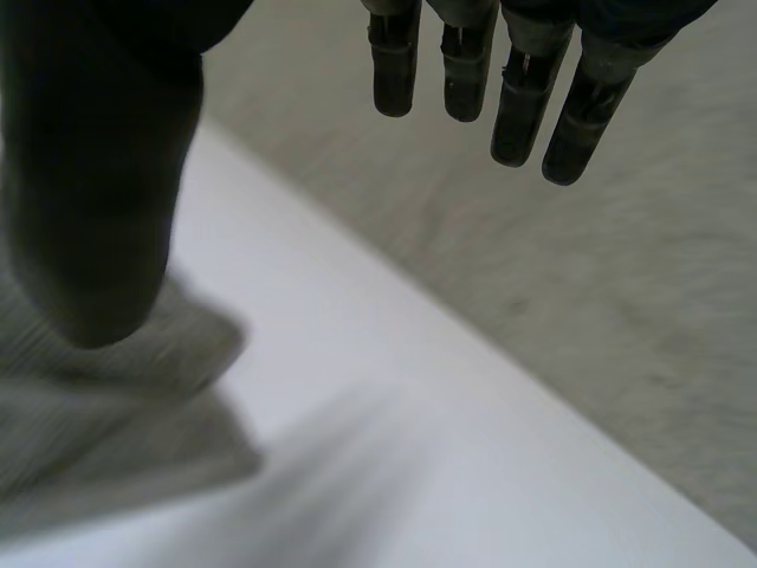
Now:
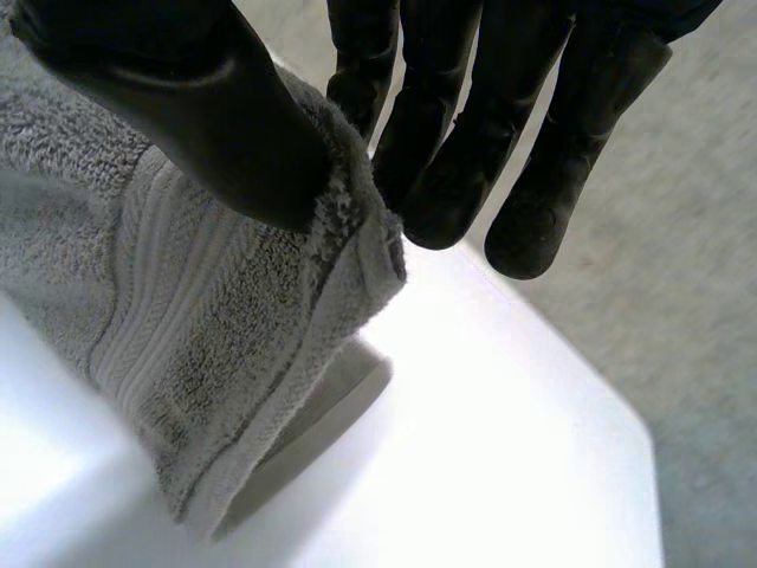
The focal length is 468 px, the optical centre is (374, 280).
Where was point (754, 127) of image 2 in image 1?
out of view
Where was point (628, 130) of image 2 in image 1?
[630, 264]
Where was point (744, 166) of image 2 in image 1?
out of view
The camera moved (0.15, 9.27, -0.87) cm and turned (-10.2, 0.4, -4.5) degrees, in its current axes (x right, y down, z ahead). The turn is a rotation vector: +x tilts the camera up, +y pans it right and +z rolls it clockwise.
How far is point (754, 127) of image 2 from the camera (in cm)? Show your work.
In image 1: out of view, so can't triangulate
Depth by eye ≈ 53.6 cm
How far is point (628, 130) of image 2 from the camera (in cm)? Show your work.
In image 1: (630, 264)
Lens distortion: small
Corrected for the turn = (630, 264) rotated by (10.2, -0.4, 4.5) degrees = (634, 200)
Disparity in y = 200 − 130 = 70 px
Pixels from centre = 200 − 280 = -80 px
Depth = (focal length × move down − pixels from centre × move ahead) ÷ disparity = (468 × 9.27 − (-80) × (-0.87)) ÷ 70 = (4338.36 − 69.6) ÷ 70 = 4268.76 ÷ 70 = 61.0 cm
